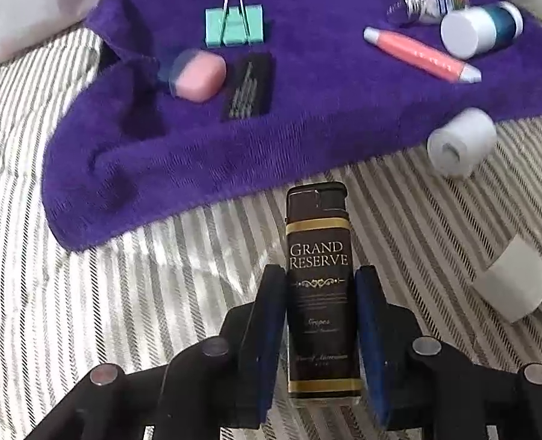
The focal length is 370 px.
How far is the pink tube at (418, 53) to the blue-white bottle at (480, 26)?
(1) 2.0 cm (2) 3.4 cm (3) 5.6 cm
3
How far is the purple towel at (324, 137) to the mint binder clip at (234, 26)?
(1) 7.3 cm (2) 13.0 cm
2
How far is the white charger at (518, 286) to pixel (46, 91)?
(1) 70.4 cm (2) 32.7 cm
2
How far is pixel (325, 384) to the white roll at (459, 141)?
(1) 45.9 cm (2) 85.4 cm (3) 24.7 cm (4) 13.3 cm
4
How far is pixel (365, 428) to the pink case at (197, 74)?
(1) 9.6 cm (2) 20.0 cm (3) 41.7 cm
2
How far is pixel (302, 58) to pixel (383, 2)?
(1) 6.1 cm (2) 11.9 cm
2
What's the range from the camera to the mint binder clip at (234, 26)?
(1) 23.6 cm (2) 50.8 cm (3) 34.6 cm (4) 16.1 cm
1
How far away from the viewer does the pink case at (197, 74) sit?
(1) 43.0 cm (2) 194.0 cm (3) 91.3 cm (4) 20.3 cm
4
